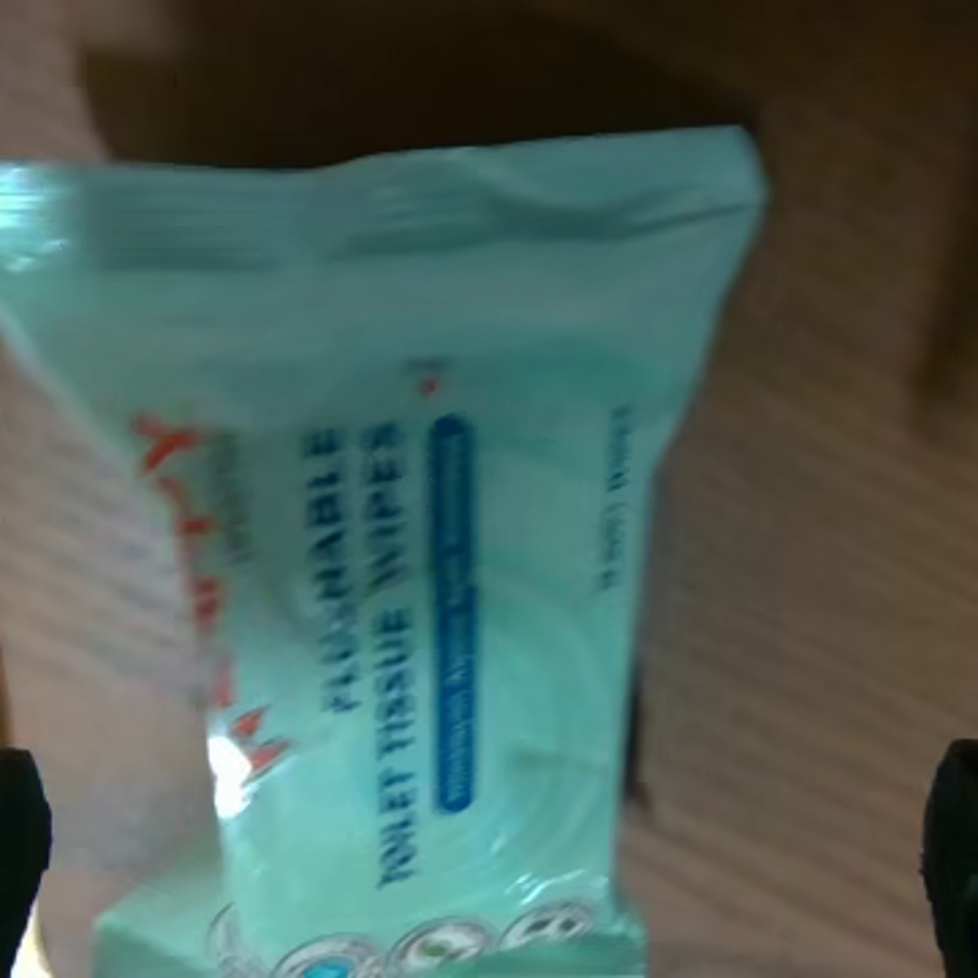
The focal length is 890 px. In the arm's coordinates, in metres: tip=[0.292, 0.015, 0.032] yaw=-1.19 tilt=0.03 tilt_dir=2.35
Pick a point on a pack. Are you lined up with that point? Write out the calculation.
Pack: pixel (378, 544)
Spot straight below the gripper: (437, 754)
Offset right in the image ≈ -0.007 m
Offset up in the image ≈ 0.026 m
Image right, in the arm's axes = (cos(yaw), sin(yaw)) = (cos(-1.19), sin(-1.19)) = (0.372, -0.928)
Image up, in the arm's axes = (-sin(yaw), cos(yaw)) = (0.928, 0.372)
Move = offset right × image right + offset up × image up = -0.007 × (0.372, -0.928) + 0.026 × (0.928, 0.372) = (0.022, 0.016) m
Target = tip + move = (0.292, 0.015) + (0.022, 0.016) = (0.314, 0.031) m
Length of the move = √(0.022² + 0.016²) = 0.027 m
Lined up (within 0.02 m)? 0.027 ≥ 0.02, so no
